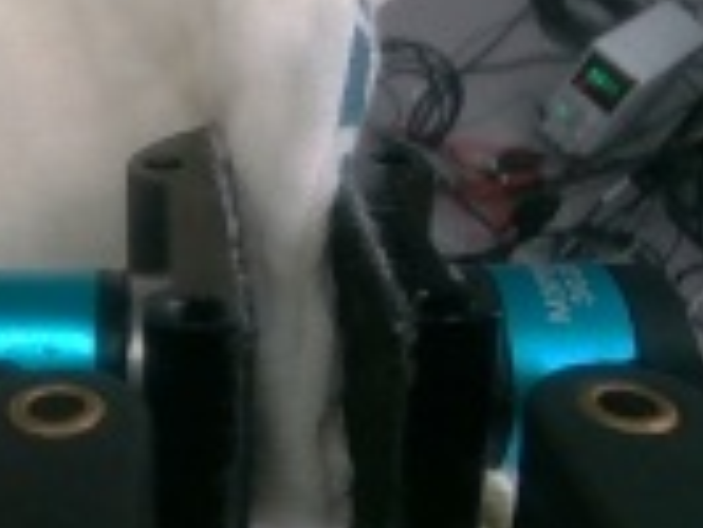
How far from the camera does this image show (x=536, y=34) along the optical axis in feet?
5.81

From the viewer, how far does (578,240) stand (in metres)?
1.47

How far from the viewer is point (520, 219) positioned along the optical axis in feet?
4.77

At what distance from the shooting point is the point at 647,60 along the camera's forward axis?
59.50 inches

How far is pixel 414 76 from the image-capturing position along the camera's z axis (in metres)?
1.53

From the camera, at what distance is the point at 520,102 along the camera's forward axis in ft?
5.42

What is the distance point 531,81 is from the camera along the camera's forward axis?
66.54 inches

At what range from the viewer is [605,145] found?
4.994 ft

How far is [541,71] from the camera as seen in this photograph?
1718 mm
